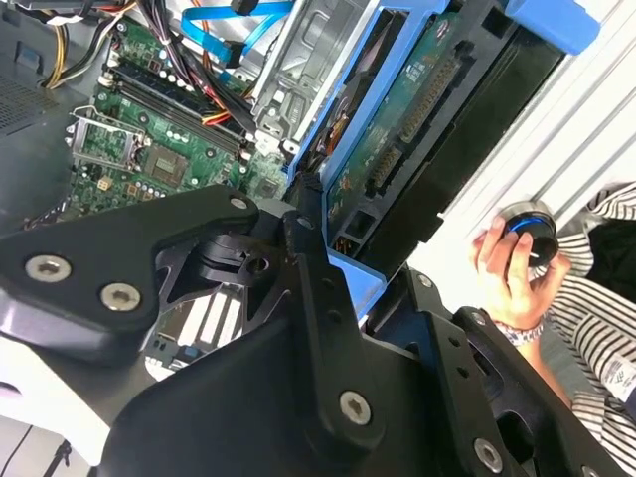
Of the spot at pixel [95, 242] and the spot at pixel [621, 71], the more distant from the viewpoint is the spot at pixel [621, 71].
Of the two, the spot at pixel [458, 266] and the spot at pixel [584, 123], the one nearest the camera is the spot at pixel [584, 123].
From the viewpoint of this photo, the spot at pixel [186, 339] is 43.1 cm away.
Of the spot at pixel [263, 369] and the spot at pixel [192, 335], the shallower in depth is the spot at pixel [263, 369].
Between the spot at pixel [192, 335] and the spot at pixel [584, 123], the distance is 48.5 cm.
